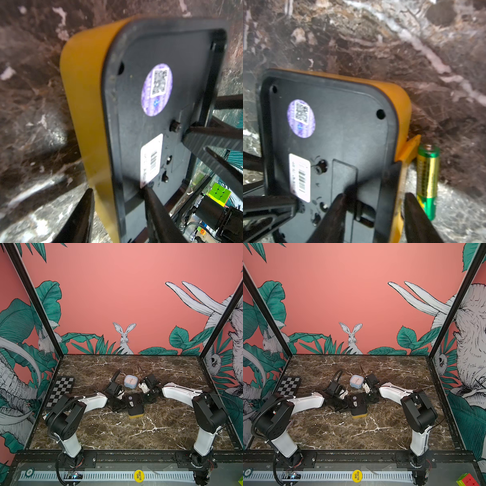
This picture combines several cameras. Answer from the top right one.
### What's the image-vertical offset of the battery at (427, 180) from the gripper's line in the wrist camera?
To line the gripper up with the battery at (427, 180) in its own frame, it must move 0.9 centimetres up.

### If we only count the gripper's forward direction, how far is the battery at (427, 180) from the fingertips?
The approach depth from the fingertips to the battery at (427, 180) is about 0.6 centimetres.

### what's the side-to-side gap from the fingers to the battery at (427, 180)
Centering the tool tip on the battery at (427, 180) calls for a sideways translation of 3.4 centimetres to the right.

